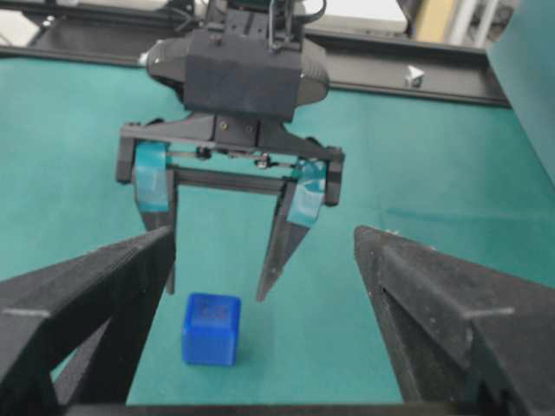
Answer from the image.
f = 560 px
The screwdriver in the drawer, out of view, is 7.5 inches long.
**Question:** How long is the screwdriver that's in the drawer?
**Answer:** The screwdriver is 7.5 inches long.

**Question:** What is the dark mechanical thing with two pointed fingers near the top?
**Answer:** A robot gripper

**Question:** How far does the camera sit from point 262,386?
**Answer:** Around 40.7 centimeters.

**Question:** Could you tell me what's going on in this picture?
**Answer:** A dark robotic gripper is poised with its fingers open near a small block on a teal-green surface, seen from between two dark jaws.

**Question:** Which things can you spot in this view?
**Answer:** I can see a blue block, a robot gripper with teal tape on its fingers, two dark jaws at the sides, and a teal-green surface with a dark rail along its edge.

